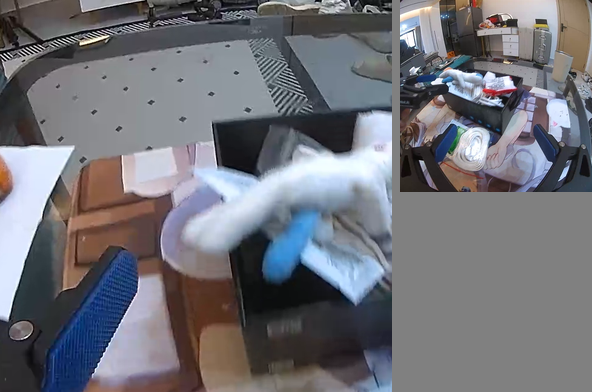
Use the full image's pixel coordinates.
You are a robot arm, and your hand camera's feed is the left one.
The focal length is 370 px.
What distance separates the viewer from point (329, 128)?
0.20 m

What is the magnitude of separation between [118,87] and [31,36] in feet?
5.96

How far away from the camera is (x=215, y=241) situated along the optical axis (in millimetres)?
118

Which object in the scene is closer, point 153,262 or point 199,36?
point 153,262

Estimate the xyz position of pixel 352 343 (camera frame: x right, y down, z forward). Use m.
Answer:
(0.069, 0.073, 0.156)

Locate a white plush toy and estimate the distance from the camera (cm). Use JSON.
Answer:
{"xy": [304, 196], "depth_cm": 11.9}

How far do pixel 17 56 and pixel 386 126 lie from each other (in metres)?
1.94

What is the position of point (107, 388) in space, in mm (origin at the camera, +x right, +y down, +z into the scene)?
(-54, 105, 182)

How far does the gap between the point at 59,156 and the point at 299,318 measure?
0.887 feet

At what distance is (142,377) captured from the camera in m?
0.18

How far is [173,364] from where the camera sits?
0.19 m

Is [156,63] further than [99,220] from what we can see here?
Yes

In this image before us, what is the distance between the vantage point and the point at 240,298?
0.427ft

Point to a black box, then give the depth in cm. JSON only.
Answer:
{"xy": [304, 311], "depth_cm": 12.1}

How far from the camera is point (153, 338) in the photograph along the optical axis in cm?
20.0

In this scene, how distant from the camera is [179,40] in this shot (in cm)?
47.9

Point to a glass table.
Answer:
[165,86]

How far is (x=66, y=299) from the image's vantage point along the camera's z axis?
0.311ft

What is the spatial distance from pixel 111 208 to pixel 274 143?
0.13 meters
